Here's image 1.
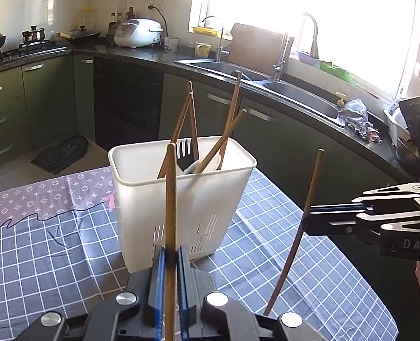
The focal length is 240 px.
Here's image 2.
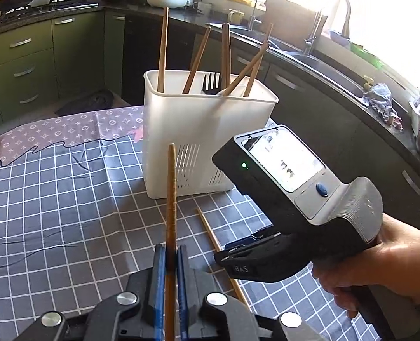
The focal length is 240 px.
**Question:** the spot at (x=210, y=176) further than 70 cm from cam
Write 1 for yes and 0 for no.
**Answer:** 0

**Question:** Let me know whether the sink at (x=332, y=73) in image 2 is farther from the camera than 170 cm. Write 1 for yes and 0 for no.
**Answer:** 0

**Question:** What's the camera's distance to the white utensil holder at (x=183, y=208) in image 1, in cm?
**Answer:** 22.9

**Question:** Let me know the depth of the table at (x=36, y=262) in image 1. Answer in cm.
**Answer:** 24.1

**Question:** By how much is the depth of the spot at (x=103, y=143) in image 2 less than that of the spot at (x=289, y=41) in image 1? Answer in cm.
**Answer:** 74.3

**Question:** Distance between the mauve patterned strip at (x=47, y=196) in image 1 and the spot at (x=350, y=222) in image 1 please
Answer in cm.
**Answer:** 42.9

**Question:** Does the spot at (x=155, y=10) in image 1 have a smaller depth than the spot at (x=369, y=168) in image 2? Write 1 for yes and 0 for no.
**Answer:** 0

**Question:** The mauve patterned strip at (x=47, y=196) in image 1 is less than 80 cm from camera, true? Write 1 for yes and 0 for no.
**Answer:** 1

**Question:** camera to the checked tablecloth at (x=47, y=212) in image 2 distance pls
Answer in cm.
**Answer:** 25.3

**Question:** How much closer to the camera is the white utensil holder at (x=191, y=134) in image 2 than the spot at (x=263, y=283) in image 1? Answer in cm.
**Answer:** 5.6

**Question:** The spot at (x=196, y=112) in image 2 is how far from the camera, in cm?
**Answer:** 22.8

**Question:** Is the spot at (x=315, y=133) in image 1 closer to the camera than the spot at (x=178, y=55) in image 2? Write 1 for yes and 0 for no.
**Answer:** 1

